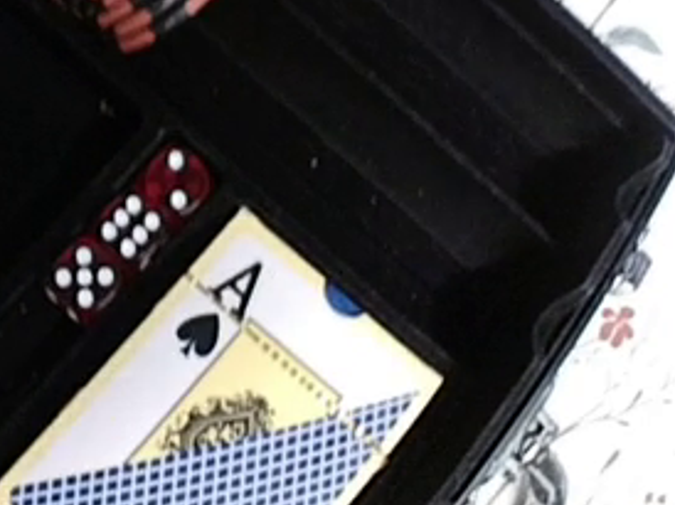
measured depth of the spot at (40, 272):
7.4 in.
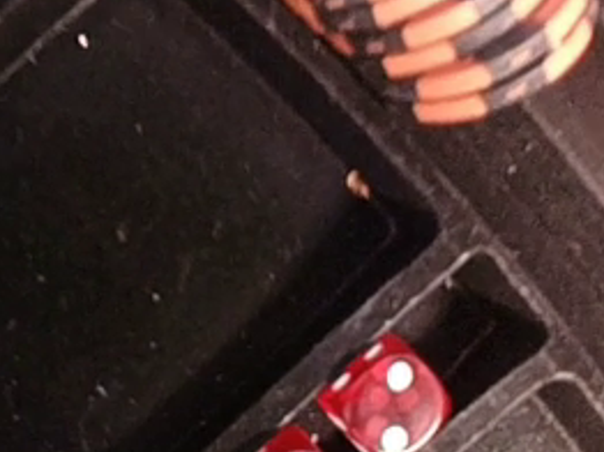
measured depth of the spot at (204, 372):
5.0 in.
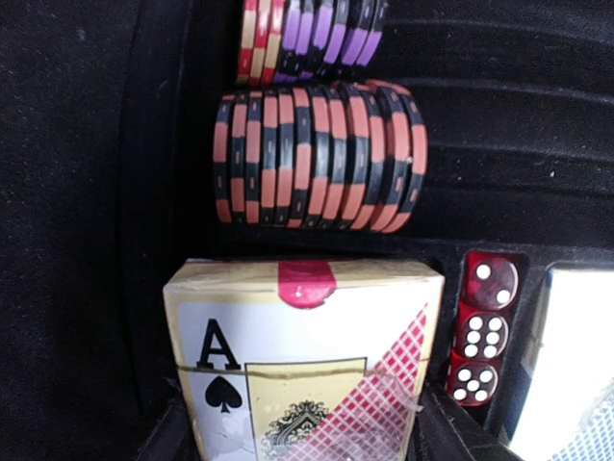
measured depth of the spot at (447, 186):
3.7 in.
